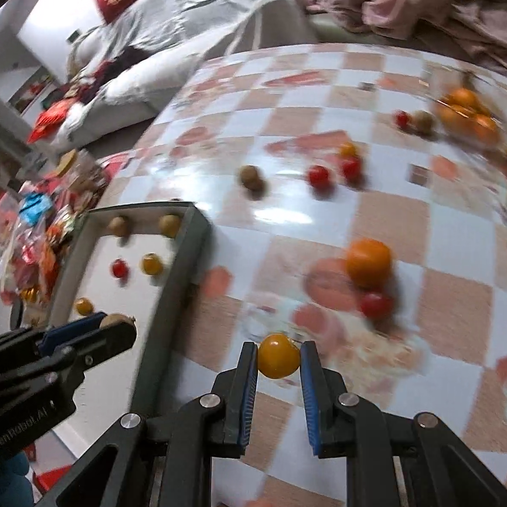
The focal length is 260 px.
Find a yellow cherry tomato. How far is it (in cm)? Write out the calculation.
Pixel: (277, 354)
Endpoints: (261, 342), (292, 373)
Size in pixels = √((292 - 261)² + (373 - 342)²) = 44 px
Actual size ≈ 2.0 cm
Distance from the camera = focal length × actual size / size in pixels = 260 × 2.0 / 44 = 11.8 cm
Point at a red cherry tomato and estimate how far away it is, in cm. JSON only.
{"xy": [375, 303], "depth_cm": 16.9}
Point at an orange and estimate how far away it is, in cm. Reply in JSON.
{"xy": [368, 257], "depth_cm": 16.7}
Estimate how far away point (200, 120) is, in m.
0.335
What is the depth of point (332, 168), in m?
0.235
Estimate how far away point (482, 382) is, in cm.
14.0
